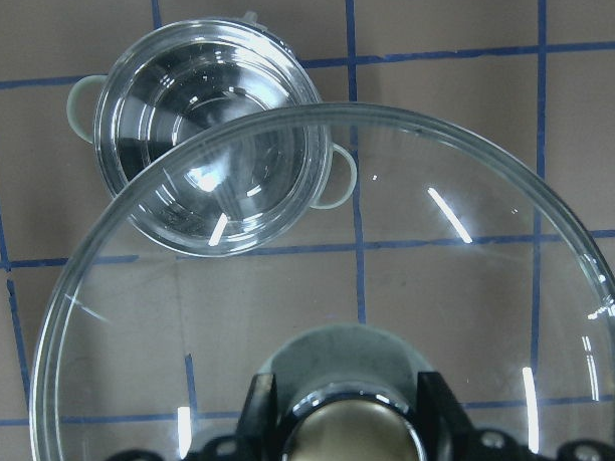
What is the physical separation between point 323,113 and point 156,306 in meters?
0.434

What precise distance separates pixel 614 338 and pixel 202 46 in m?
0.444

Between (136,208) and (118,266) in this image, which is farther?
(118,266)

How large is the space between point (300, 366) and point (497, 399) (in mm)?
541

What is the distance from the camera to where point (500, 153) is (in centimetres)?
20.5

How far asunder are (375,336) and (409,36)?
0.518 metres

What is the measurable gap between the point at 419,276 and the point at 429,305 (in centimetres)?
4.1

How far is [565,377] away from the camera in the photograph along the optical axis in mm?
577

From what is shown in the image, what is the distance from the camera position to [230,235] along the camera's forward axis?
0.521 m

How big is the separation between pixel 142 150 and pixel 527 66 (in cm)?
48.1

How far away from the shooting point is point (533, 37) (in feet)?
1.894

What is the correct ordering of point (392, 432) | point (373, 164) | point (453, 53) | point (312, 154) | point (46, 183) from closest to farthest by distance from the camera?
point (392, 432)
point (312, 154)
point (373, 164)
point (453, 53)
point (46, 183)

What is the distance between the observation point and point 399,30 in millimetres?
582

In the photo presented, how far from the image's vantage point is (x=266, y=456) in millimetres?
123

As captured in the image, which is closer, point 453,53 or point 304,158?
point 304,158

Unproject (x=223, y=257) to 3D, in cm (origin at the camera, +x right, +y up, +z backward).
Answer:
(-10.1, -3.3, -56.3)

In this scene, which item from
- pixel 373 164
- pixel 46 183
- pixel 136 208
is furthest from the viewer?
pixel 46 183

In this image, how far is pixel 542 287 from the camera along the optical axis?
580 millimetres

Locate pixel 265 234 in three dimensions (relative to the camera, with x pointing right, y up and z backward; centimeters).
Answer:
(-4.6, -0.4, -51.9)

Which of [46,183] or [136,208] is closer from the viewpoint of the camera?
[136,208]

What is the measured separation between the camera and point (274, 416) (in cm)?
14.5

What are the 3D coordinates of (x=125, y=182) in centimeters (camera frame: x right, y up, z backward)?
(-19.5, 5.2, -50.2)

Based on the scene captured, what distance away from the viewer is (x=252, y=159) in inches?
18.61
